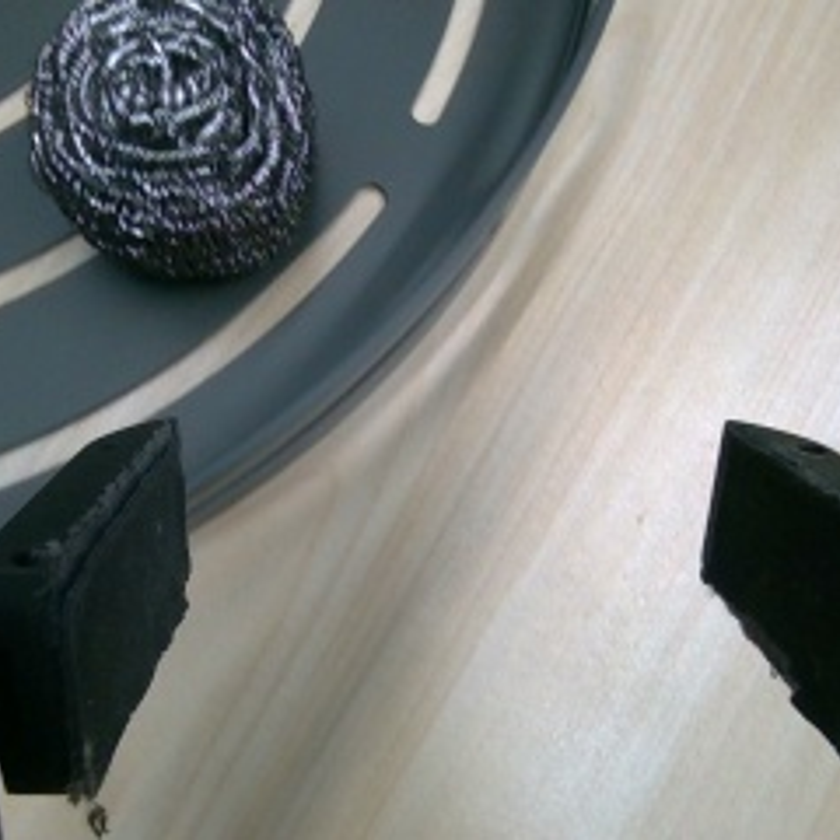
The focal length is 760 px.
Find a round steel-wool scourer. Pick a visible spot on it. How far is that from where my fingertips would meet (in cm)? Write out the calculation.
Where the fingertips would meet: pixel (446, 470), depth: about 11.4 cm
Round steel-wool scourer: pixel (173, 110), depth: about 14.2 cm
Forward = object depth - fingertip depth = 14.2 - 11.4 = 2.8 cm
Right of the fingertips: about -4.9 cm
Down from the fingertips: about -6.6 cm
Total distance = sqrt(forward^2 + right^2 + down^2) = sqrt(2.8^2 + (-4.9)^2 + (-6.6)^2) = 8.7 cm
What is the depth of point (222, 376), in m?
0.174
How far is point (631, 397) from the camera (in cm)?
18.1
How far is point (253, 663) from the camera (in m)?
0.164
